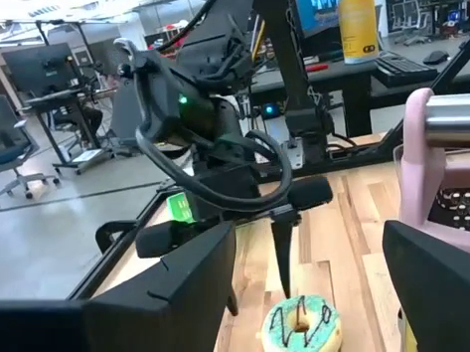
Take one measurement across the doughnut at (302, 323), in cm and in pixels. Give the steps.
Real size: about 7.8 cm
Opposite edges: (263, 323), (340, 323)
Size in pixels = 340 - 263 = 77 px
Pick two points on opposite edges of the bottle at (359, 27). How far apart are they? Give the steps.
Real size: about 10.3 cm
Opposite edges: (340, 29), (376, 26)
Size in pixels = sqrt((376 - 340)^2 + (29 - 26)^2) = 36 px
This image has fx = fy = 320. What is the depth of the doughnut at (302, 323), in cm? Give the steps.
Depth = focal length * real size / size in pixels = 320 * 7.8 / 77 = 32.4 cm
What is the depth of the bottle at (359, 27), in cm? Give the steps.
Depth = focal length * real size / size in pixels = 320 * 10.3 / 36 = 91.6 cm
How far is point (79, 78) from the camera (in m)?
3.698
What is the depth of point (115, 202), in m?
2.990
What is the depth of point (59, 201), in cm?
328.8
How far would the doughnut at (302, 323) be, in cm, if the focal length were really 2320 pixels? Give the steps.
Depth = focal length * real size / size in pixels = 2320 * 7.8 / 77 = 235.0 cm
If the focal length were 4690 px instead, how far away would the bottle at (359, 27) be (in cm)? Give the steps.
Depth = focal length * real size / size in pixels = 4690 * 10.3 / 36 = 1341.9 cm
